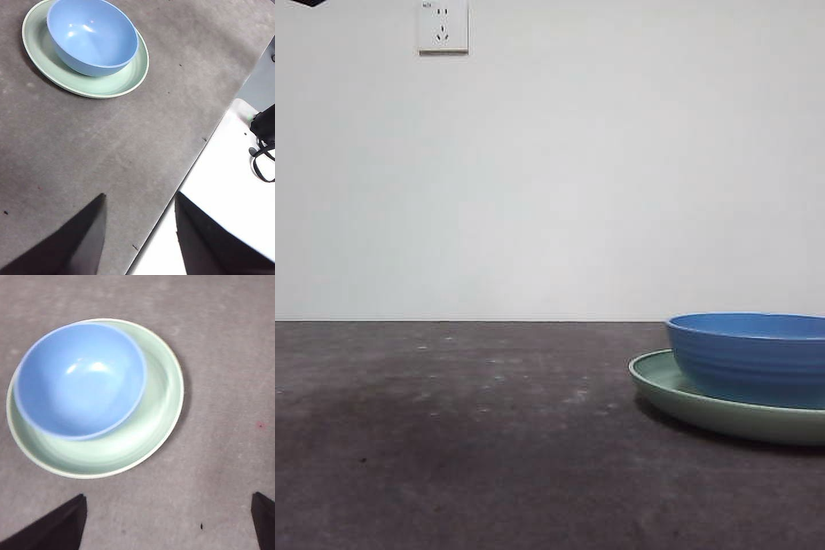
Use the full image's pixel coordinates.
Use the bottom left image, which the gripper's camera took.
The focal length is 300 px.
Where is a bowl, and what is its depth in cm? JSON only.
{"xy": [79, 378], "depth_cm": 37.3}
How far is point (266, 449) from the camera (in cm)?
34.2
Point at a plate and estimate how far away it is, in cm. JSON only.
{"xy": [156, 415], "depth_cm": 35.2}
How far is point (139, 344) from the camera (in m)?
0.380
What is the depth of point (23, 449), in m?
0.320
